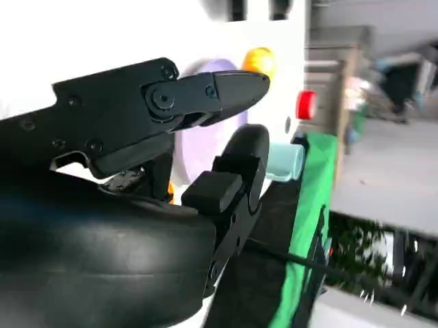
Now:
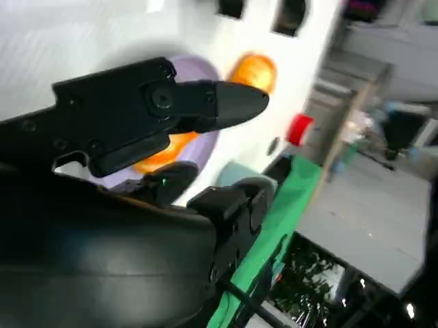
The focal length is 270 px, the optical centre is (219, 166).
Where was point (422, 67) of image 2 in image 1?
[399, 19]
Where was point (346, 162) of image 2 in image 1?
[358, 130]
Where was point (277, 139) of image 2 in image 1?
[289, 117]
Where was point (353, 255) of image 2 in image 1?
[395, 216]
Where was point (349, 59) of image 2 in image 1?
[328, 34]
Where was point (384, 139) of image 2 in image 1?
[387, 96]
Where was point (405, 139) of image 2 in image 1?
[406, 90]
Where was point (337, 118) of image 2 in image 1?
[335, 91]
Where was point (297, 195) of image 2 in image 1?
[322, 165]
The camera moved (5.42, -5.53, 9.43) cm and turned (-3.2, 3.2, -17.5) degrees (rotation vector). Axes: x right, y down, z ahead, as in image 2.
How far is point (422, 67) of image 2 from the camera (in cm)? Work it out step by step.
In image 1: (399, 19)
Lens distortion: small
With the camera's turn undone = (399, 19) rotated by (3.2, -3.2, 17.5) degrees = (419, 64)
Parallax in x = 419 - 422 = -3 px, too small to triangulate
Estimated depth ≈ 177.8 cm
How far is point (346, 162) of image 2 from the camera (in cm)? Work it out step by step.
In image 1: (358, 130)
Lens distortion: small
With the camera's turn undone = (358, 130) rotated by (3.2, -3.2, 17.5) degrees = (347, 156)
Parallax in y = 156 - 162 = -6 px, too small to triangulate
Estimated depth ≈ 225.6 cm
